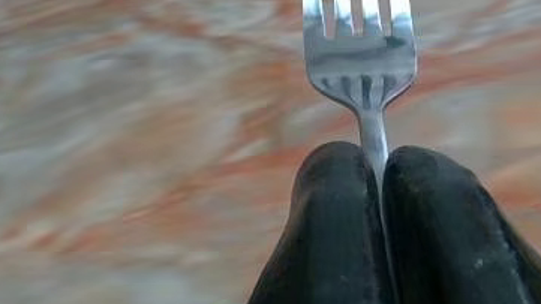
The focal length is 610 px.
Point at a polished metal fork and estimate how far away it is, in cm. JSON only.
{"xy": [360, 68], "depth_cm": 12.4}
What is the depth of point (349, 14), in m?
0.132
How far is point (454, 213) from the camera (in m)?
0.071
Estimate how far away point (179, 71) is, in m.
0.469
